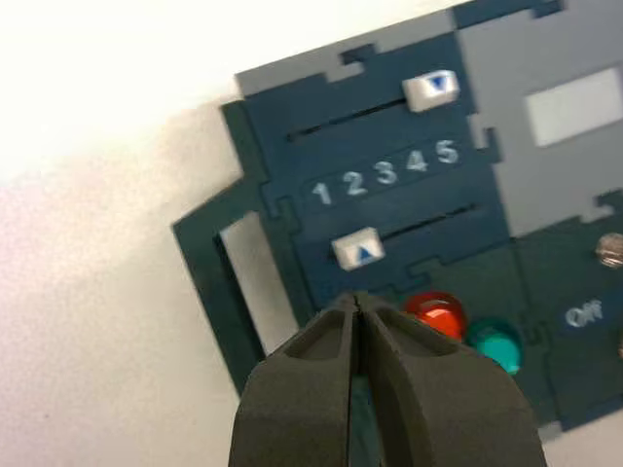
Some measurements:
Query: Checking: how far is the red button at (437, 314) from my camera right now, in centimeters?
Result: The red button at (437, 314) sits about 18.8 centimeters away.
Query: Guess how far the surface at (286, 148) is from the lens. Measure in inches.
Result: 7.2 inches from the camera.
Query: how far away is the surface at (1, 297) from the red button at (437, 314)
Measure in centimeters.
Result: I get 25.9 centimeters.
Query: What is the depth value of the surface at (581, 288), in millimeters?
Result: Roughly 201 millimeters.
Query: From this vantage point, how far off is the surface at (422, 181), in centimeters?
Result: The camera is 18.9 centimeters from the surface at (422, 181).
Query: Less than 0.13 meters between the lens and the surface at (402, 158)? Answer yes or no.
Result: no
